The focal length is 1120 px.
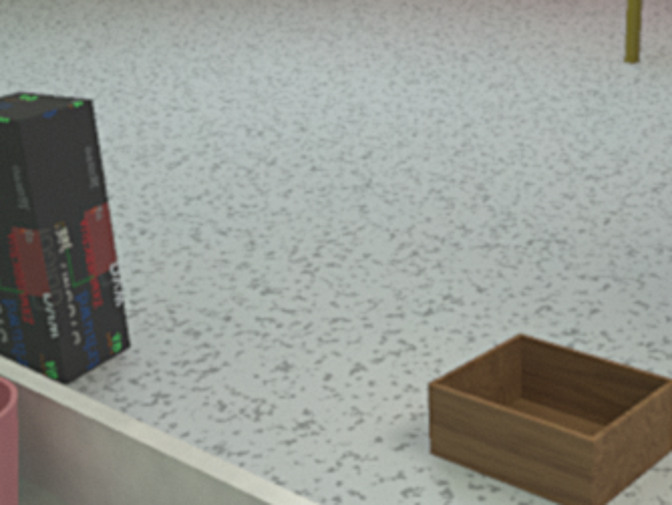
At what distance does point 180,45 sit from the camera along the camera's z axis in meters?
2.254

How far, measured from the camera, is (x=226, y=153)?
4.843 ft

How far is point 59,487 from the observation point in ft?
2.301

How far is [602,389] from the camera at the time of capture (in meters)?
0.731

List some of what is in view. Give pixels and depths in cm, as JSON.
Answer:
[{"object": "box", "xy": [41, 230], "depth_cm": 82.4}, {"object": "bin", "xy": [562, 401], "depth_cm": 76.0}]
